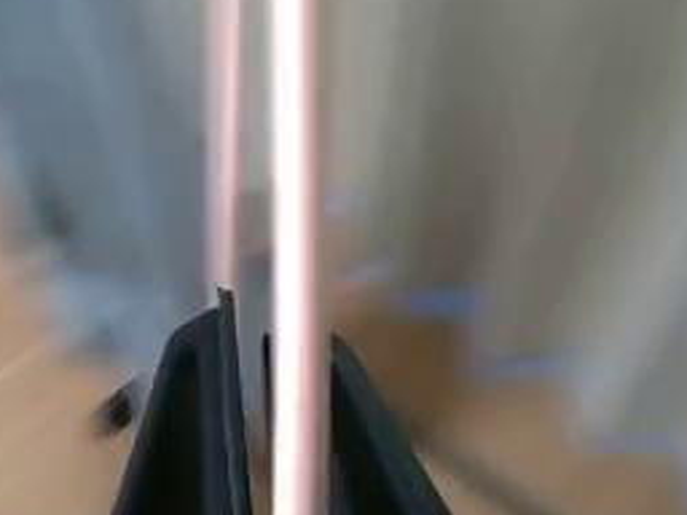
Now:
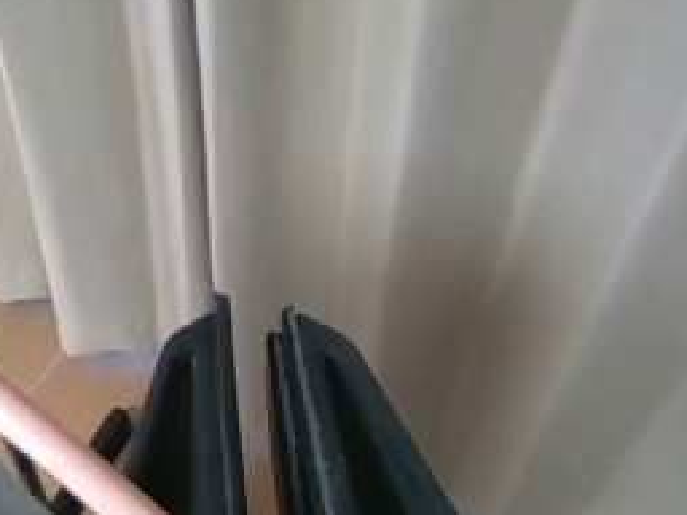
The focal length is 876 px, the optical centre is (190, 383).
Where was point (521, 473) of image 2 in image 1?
[647, 358]
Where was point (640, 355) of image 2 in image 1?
out of view
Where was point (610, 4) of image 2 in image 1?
out of view
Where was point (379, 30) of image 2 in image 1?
out of view
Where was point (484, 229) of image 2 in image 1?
[652, 73]
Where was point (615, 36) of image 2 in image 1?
out of view
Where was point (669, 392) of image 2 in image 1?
out of view
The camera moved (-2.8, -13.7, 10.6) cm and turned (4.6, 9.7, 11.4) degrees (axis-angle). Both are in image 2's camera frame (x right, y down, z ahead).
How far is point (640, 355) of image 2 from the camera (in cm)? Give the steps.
In image 1: out of view, so can't triangulate
Depth ≈ 75.1 cm
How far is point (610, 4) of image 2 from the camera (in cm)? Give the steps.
In image 1: out of view, so can't triangulate
Depth ≈ 51.1 cm
